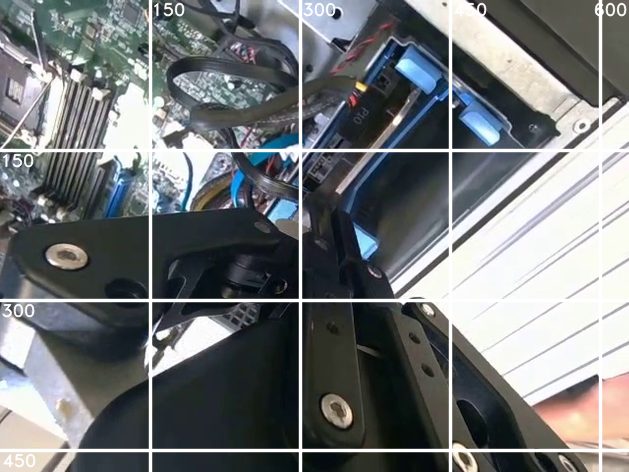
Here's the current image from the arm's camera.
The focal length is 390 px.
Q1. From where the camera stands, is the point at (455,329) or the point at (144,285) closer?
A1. The point at (144,285)

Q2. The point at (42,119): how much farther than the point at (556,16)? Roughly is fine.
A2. 23 cm

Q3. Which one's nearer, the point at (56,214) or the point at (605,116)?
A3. The point at (605,116)

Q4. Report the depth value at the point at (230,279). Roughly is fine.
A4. 11 cm

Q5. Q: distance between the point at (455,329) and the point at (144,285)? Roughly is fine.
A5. 8 cm

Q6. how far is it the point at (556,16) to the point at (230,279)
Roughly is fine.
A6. 13 cm

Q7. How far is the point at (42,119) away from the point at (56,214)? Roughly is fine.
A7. 9 cm

